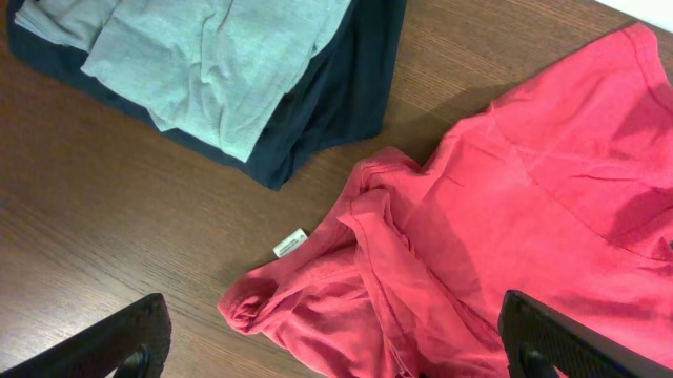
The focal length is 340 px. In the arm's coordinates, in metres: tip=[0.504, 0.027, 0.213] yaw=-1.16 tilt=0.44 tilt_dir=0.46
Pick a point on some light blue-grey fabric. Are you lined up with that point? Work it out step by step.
Light blue-grey fabric: at (202, 58)
Going straight down, the gripper lands at: (342, 224)
Offset right in the picture ≈ -0.100 m
Offset up in the picture ≈ 0.122 m
Picture right, in the arm's axes = (cos(yaw), sin(yaw)) = (cos(-1.16), sin(-1.16)) = (0.399, -0.917)
Picture up, in the arm's axes = (-sin(yaw), cos(yaw)) = (0.917, 0.399)
Move = offset right · picture right + offset up · picture up = -0.100 · (0.399, -0.917) + 0.122 · (0.917, 0.399) = (0.072, 0.140) m
Target = tip + move = (0.504, 0.027) + (0.072, 0.140) = (0.576, 0.167) m
Distance to move = √(0.072² + 0.140²) = 0.157 m
Lined up (within 0.02 m)? 0.157 ≥ 0.02, so no
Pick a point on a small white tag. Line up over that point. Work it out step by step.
Small white tag: at (298, 237)
Going straight down, the gripper lands at: (342, 224)
Offset right in the picture ≈ -0.041 m
Offset up in the picture ≈ -0.015 m
Picture right, in the arm's axes = (cos(yaw), sin(yaw)) = (cos(-1.16), sin(-1.16)) = (0.399, -0.917)
Picture up, in the arm's axes = (-sin(yaw), cos(yaw)) = (0.917, 0.399)
Move = offset right · picture right + offset up · picture up = -0.041 · (0.399, -0.917) + (-0.015) · (0.917, 0.399) = (-0.030, 0.032) m
Target = tip + move = (0.504, 0.027) + (-0.030, 0.032) = (0.474, 0.059) m
Distance to move = √((-0.030)² + 0.032²) = 0.044 m
Lined up to begin with (within 0.02 m)? 0.044 ≥ 0.02, so no
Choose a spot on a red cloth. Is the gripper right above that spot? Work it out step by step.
Red cloth: at (531, 213)
Going straight down, the gripper lands at: (342, 224)
Offset right in the picture ≈ 0.166 m
Offset up in the picture ≈ 0.011 m
Picture right, in the arm's axes = (cos(yaw), sin(yaw)) = (cos(-1.16), sin(-1.16)) = (0.399, -0.917)
Picture up, in the arm's axes = (-sin(yaw), cos(yaw)) = (0.917, 0.399)
Move = offset right · picture right + offset up · picture up = 0.166 · (0.399, -0.917) + 0.011 · (0.917, 0.399) = (0.076, -0.148) m
Target = tip + move = (0.504, 0.027) + (0.076, -0.148) = (0.580, -0.121) m
Distance to move = √(0.076² + (-0.148)²) = 0.166 m
Lined up (within 0.02 m)? 0.166 ≥ 0.02, so no
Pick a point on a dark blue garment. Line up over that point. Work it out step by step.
Dark blue garment: at (328, 114)
Going straight down, the gripper lands at: (342, 224)
Offset right in the picture ≈ -0.013 m
Offset up in the picture ≈ 0.093 m
Picture right, in the arm's axes = (cos(yaw), sin(yaw)) = (cos(-1.16), sin(-1.16)) = (0.399, -0.917)
Picture up, in the arm's axes = (-sin(yaw), cos(yaw)) = (0.917, 0.399)
Move = offset right · picture right + offset up · picture up = -0.013 · (0.399, -0.917) + 0.093 · (0.917, 0.399) = (0.080, 0.049) m
Target = tip + move = (0.504, 0.027) + (0.080, 0.049) = (0.584, 0.076) m
Distance to move = √(0.080² + 0.049²) = 0.094 m
Lined up to begin with (within 0.02 m)? 0.094 ≥ 0.02, so no
